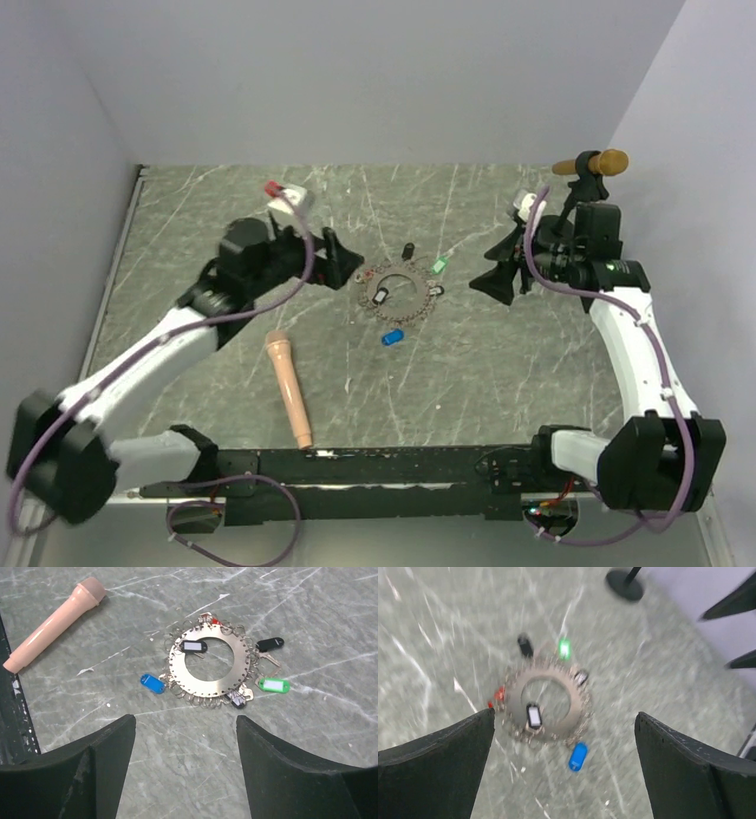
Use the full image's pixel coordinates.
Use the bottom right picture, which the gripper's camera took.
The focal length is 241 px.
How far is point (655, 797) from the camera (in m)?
0.112
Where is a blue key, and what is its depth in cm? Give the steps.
Location: (577, 756)
Opposite edges: (572, 770), (584, 742)
Apparent size = √((584 - 572)² + (770 - 742)²) = 30 px
Real size ≈ 4.9 cm
Distance = focal length · real size / apparent size = 241 · 4.9 / 30 = 39.4 cm
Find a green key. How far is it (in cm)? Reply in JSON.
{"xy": [564, 648], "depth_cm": 47.2}
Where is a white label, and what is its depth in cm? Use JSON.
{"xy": [533, 715], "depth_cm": 39.0}
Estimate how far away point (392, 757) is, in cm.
7.5
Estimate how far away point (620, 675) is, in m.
0.497
